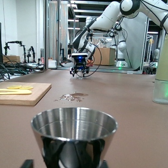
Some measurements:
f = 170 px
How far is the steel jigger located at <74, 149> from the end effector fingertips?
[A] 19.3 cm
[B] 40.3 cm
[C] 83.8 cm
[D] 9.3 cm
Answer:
D
